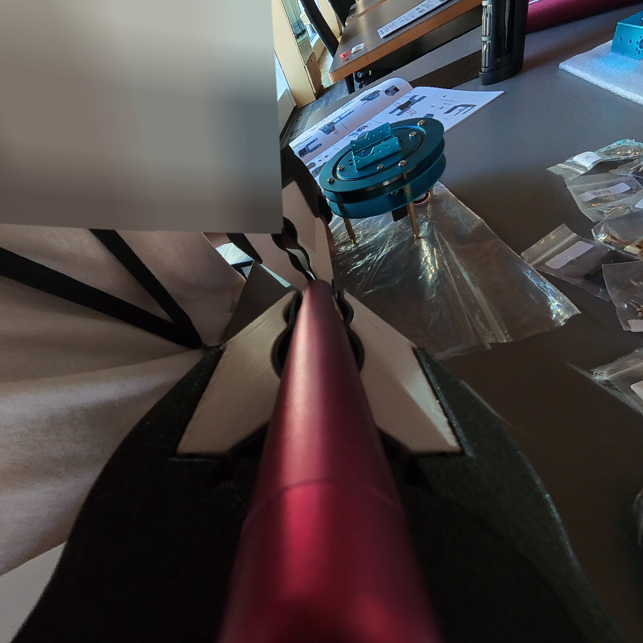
> How far does the camera sit from the spot at pixel (27, 391)? Say it as you would aloud.
one hundred fifty millimetres
> How far does the camera sit from the spot at pixel (545, 361)? Say it as you would aloud.
one hundred sixty-four millimetres
> How far does the camera sit from the spot at pixel (422, 185)? Say it as you would aloud.
two hundred thirty-eight millimetres
